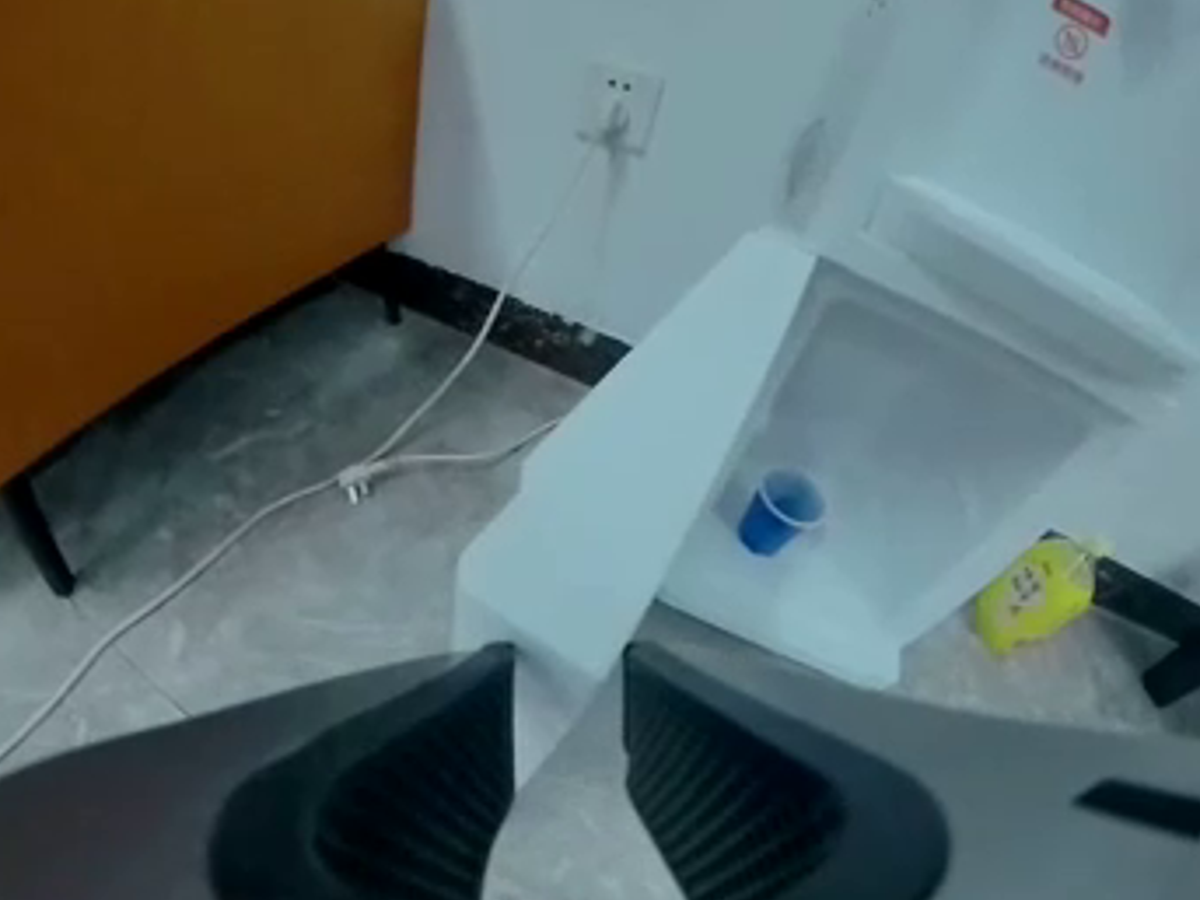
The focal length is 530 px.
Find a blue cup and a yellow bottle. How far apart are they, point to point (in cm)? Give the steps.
Blue cup: at (778, 513), depth ≈ 45.0 cm
Yellow bottle: at (1033, 593), depth ≈ 48.2 cm
Offset in the image plane ≈ 39.4 cm
Depth offset = 48.2 - 45.0 = 3.2 cm
Total distance = √(offset in the image plane² + depth offset²) = √(39.4² + 3.2²) = 39.5 cm
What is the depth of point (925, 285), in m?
0.252
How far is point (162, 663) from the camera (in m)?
0.365
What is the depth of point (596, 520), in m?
0.115
